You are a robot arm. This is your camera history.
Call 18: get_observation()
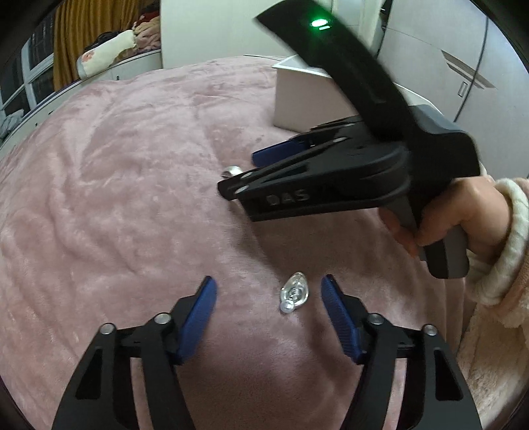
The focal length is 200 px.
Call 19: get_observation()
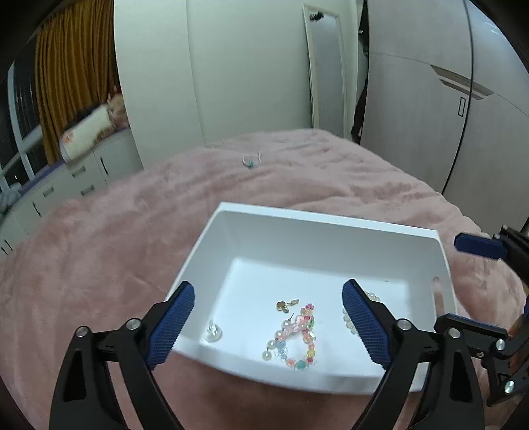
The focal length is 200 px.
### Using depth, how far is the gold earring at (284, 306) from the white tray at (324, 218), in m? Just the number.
0.123

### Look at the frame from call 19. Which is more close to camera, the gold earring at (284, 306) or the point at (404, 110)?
gold earring at (284, 306)

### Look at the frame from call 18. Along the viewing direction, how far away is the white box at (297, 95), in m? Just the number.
0.220

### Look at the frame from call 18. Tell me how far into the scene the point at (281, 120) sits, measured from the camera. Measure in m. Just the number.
0.260

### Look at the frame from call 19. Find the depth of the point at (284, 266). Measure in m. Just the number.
0.293

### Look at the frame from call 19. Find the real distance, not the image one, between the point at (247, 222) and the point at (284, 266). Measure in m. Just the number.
0.090

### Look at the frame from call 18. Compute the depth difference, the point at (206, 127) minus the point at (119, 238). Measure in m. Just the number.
0.118

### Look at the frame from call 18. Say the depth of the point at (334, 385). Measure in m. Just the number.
0.099

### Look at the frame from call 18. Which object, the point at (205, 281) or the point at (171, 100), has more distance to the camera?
point at (171, 100)

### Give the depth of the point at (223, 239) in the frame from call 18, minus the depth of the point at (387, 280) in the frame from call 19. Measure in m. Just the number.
-0.112

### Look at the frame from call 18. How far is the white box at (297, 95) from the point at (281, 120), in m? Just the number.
0.047

